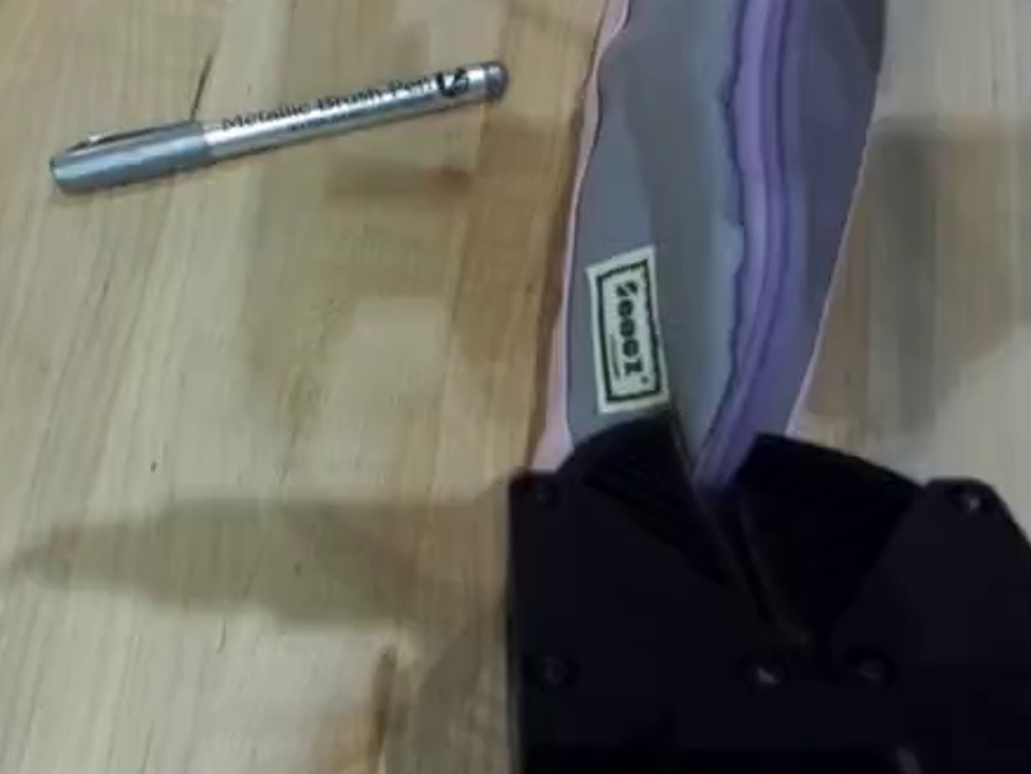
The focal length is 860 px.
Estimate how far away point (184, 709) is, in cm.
22.9
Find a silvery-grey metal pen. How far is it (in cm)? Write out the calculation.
Pixel: (281, 123)
Endpoints: (50, 173), (508, 85)
Span in the image = √((508 − 50)² + (173 − 85)²) = 466 px
Actual span ≈ 14.4 cm
Distance = focal length × actual span ÷ span in the image = 860 × 14.4 ÷ 466 = 26.6 cm
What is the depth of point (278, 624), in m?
0.238
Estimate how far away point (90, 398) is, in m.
0.246
